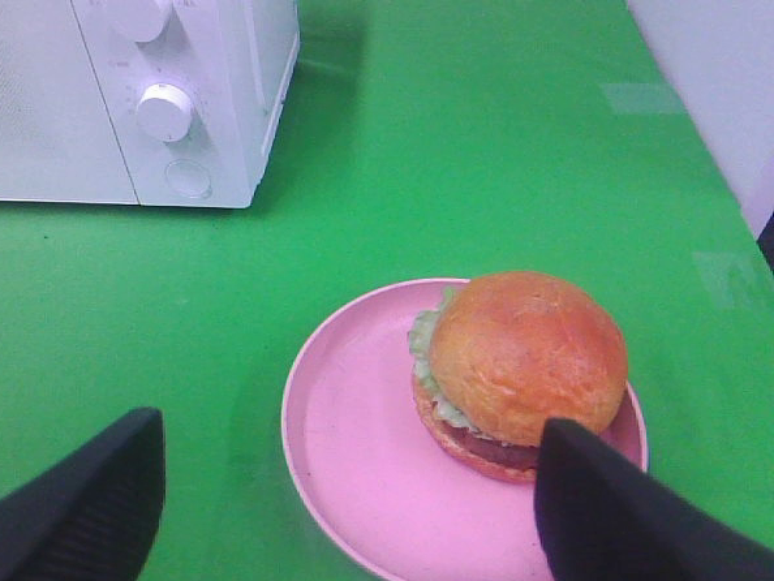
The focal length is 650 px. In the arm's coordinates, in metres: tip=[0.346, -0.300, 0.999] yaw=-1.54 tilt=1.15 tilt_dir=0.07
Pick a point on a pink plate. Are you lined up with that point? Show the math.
Pink plate: at (357, 444)
Where the gripper would land if lowered straight down: below the image
Gap right in the image: about -0.015 m
Gap up in the image: about 0.144 m
Image right, in the arm's axes = (cos(yaw), sin(yaw)) = (cos(-1.54), sin(-1.54)) = (0.031, -1.000)
Image up, in the arm's axes = (-sin(yaw), cos(yaw)) = (1.000, 0.031)
Move = gap right * image right + gap up * image up = -0.015 * (0.031, -1.000) + 0.144 * (1.000, 0.031) = (0.144, 0.019) m
New position = tip + move = (0.346, -0.300) + (0.144, 0.019) = (0.490, -0.281) m
Length of the move = sqrt(0.144^2 + 0.019^2) = 0.145 m
Lined up (within 0.02 m)? 0.145 >= 0.02, so no
